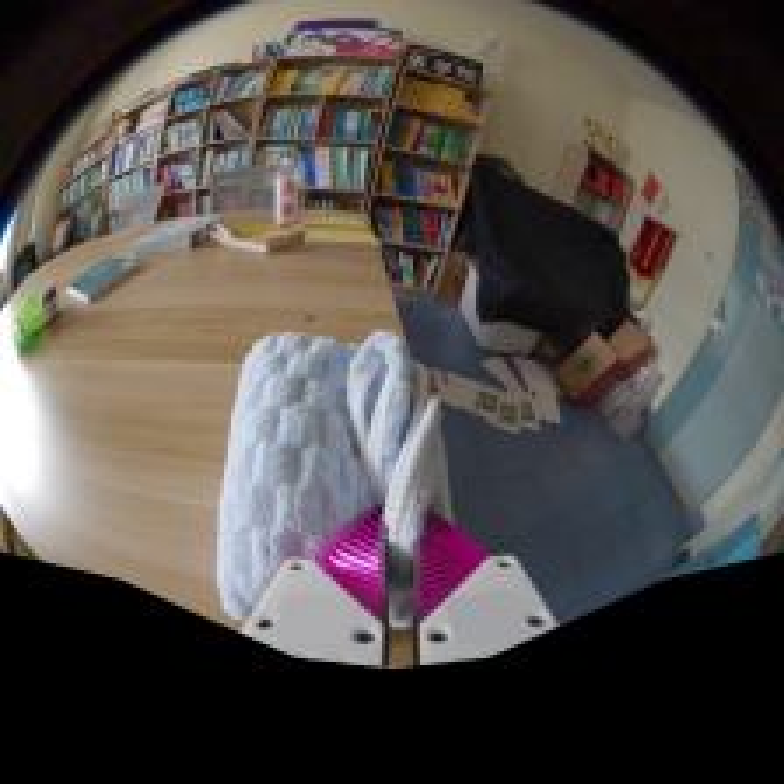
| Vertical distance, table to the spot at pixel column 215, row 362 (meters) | 0.000 |
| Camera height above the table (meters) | 0.220 |
